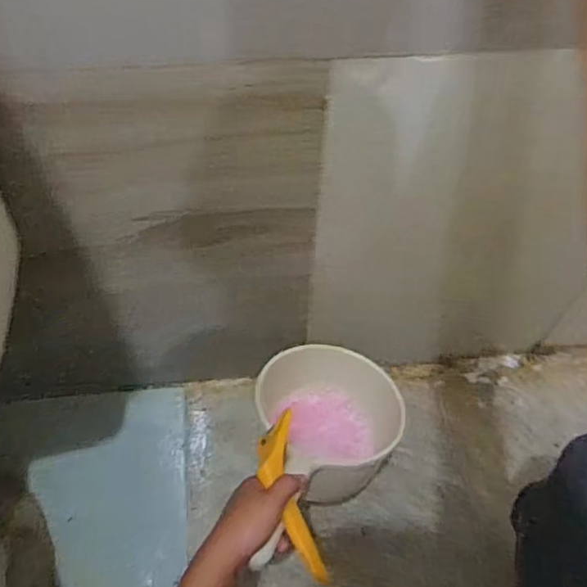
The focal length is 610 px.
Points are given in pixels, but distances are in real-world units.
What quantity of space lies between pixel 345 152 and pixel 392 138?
45 mm

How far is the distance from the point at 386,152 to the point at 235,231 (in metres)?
0.193

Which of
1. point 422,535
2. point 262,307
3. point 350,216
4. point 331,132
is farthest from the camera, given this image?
point 422,535

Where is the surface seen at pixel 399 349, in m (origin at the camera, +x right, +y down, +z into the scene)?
(0.157, 0.082, 0.900)

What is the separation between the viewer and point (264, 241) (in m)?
0.688

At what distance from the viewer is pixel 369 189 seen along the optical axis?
0.613m

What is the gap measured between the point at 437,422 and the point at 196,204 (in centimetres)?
52.7

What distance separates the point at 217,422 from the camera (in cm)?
91.0

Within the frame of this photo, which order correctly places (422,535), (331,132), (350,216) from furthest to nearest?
1. (422,535)
2. (350,216)
3. (331,132)

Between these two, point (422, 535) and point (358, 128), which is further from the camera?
point (422, 535)

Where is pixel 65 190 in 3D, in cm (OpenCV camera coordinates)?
(-21.0, -9.5, 56.2)

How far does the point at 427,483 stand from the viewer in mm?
898

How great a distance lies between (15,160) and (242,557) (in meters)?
0.384

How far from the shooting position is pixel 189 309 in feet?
2.572

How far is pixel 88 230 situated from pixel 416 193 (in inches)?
13.26

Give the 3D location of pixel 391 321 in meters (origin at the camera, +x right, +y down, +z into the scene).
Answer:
(0.139, 0.039, 0.859)

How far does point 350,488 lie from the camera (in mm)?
720

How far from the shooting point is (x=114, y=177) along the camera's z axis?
567 millimetres

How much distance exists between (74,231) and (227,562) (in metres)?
0.348

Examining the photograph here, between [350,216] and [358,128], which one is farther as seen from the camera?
[350,216]

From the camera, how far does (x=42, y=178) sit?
0.537 meters

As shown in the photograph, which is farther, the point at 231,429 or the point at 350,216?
the point at 231,429

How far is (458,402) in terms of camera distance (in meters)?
0.946
